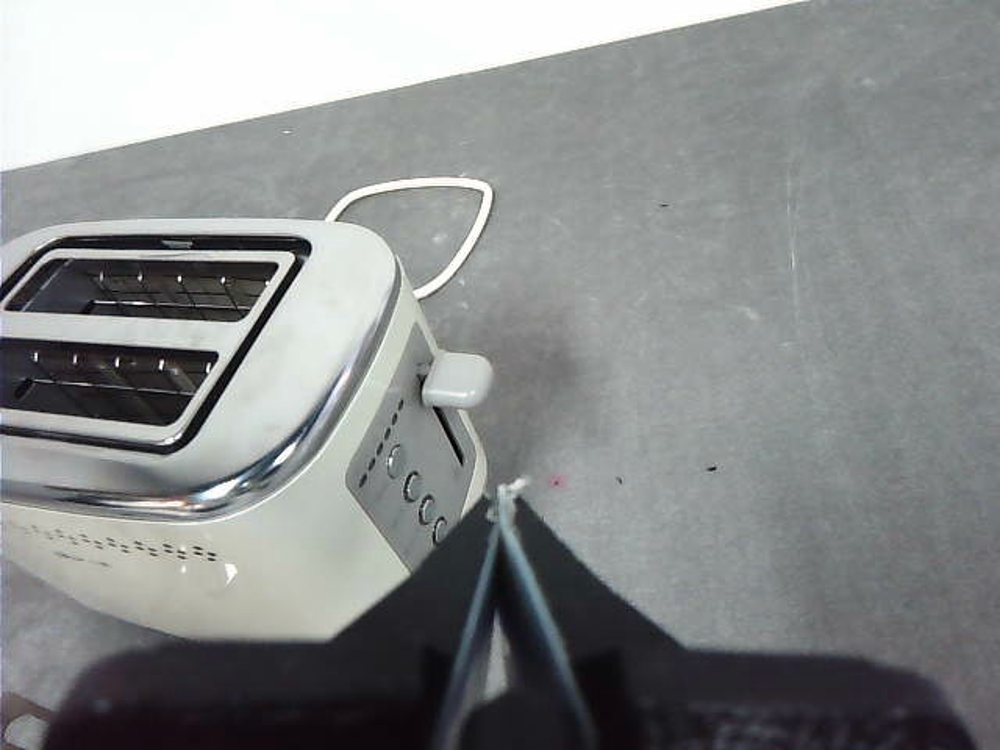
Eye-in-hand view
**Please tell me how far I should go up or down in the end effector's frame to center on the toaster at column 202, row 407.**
down 3.4 cm

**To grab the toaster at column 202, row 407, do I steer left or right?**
left

